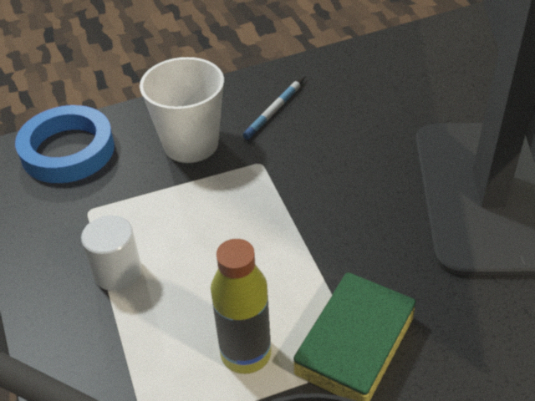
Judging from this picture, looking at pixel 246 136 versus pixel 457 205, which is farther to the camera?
pixel 246 136

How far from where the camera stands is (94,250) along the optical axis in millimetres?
695

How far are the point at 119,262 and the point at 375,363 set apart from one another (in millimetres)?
254

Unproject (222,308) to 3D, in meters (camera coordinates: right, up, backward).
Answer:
(-0.036, -0.086, -0.602)

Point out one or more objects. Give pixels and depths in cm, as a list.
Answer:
- pen [272,109]: 90.7 cm

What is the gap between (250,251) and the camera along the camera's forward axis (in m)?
0.58

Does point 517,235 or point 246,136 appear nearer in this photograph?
point 517,235

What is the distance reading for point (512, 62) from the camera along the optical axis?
0.66 metres

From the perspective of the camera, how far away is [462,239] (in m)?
0.75

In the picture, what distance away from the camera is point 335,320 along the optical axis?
2.195 ft

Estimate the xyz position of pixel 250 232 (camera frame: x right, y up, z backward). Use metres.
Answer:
(-0.018, -0.033, -0.782)

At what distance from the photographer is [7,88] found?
2.29 m

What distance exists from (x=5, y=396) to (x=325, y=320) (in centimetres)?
110.6

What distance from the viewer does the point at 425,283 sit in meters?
0.73

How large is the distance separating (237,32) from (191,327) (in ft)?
6.15

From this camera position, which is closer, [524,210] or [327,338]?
[327,338]

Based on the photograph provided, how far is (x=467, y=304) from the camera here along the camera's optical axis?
709 mm

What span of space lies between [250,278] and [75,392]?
154 millimetres
